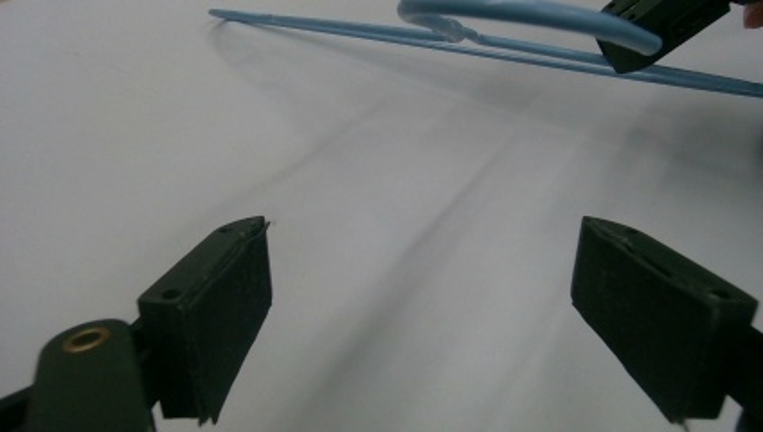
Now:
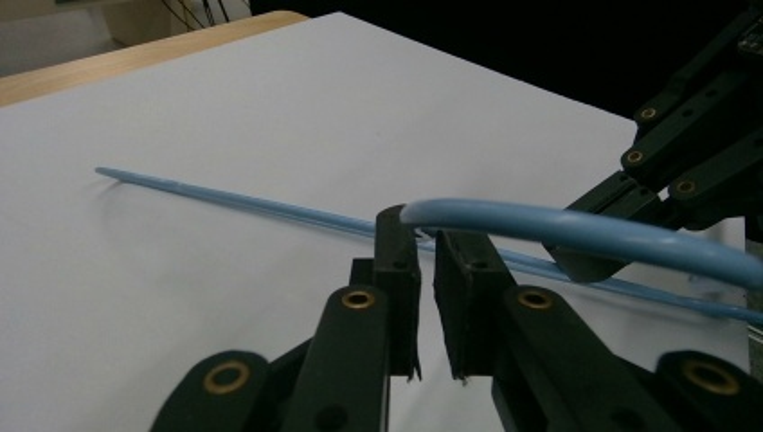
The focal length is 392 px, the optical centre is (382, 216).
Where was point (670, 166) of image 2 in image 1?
moved
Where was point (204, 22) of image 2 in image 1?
out of view
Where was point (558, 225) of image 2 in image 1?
moved
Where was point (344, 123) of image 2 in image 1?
out of view
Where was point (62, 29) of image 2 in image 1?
out of view
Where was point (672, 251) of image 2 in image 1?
on the gripper
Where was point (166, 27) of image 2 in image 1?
out of view
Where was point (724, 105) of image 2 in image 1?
out of view
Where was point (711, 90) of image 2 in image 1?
out of view
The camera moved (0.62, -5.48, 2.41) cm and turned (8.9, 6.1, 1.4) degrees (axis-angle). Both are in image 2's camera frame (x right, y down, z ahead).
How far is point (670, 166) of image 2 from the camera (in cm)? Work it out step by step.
Same point in image 1: it moved, so can't triangulate
Depth by eye ≈ 14.9 cm
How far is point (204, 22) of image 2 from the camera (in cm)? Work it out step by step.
Same point in image 1: out of view, so can't triangulate
Depth by eye ≈ 158.8 cm
